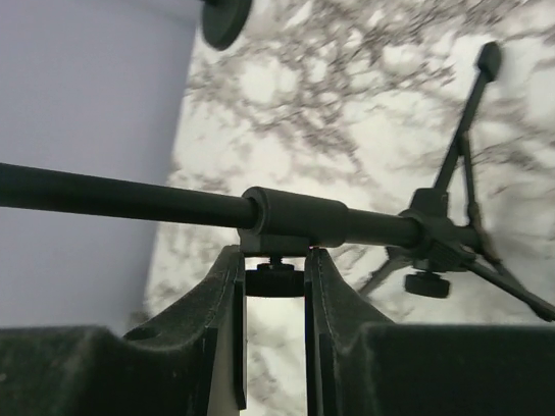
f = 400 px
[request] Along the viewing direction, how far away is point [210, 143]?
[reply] Maybe 20 inches.
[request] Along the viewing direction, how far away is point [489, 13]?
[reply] Maybe 9 inches.
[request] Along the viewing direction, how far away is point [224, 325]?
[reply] Maybe 3 inches.
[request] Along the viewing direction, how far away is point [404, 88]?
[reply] Maybe 11 inches.
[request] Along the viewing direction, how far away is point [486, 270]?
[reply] Maybe 7 inches.
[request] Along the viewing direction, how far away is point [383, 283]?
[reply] Maybe 11 inches.
